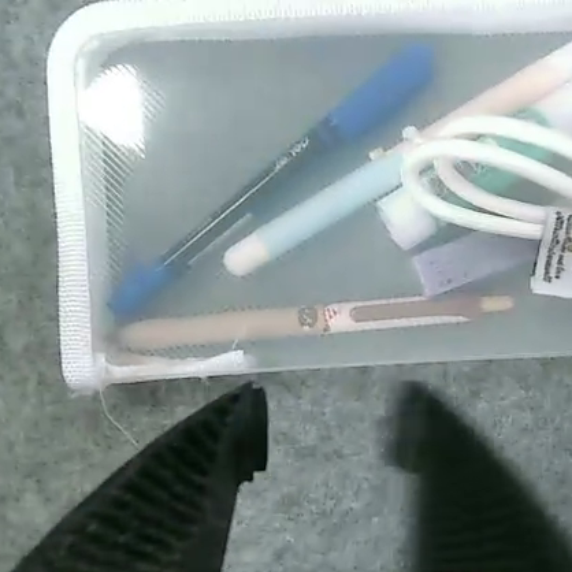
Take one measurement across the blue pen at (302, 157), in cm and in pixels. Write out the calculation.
Physical span ~ 14.6 cm
Edge pixels: (113, 311), (432, 53)
Span in pixels = sqrt((432 - 113)**2 + (311 - 53)**2) = 410 px
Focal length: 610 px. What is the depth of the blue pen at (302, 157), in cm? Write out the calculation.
Distance = focal length * physical span / span in pixels = 610 * 14.6 / 410 = 21.7 cm
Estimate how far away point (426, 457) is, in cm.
11.2
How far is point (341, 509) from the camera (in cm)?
23.7
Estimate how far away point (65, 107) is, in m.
0.207
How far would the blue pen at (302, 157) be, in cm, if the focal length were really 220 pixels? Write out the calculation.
Distance = focal length * physical span / span in pixels = 220 * 14.6 / 410 = 7.8 cm
